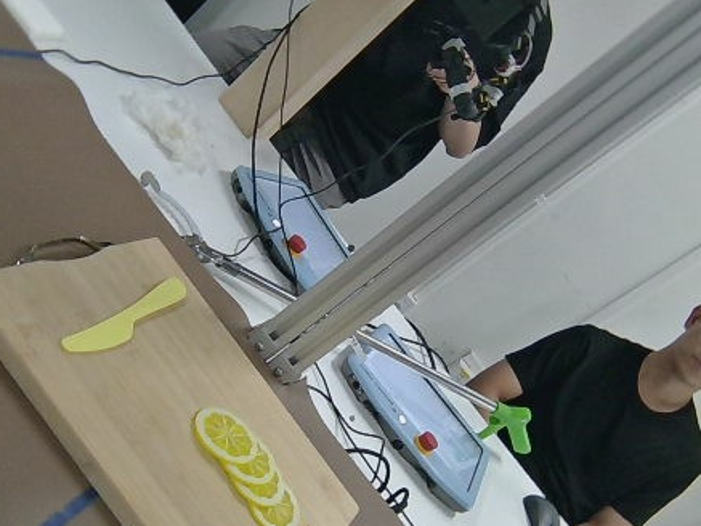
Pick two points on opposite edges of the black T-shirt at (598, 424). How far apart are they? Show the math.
Real size ≈ 45.8 cm
Edges: (534, 344), (663, 504)
Size in pixels = √((663 − 534)² + (504 − 344)²) = 206 px
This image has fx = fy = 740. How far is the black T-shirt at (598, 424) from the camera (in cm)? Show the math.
Distance from the camera = focal length × real size / size in pixels = 740 × 45.8 / 206 = 164.5 cm
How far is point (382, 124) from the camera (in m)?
1.608
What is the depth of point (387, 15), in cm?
126.4
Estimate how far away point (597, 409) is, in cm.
169.4
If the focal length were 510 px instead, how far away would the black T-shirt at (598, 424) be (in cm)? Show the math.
Distance from the camera = focal length × real size / size in pixels = 510 × 45.8 / 206 = 113.4 cm
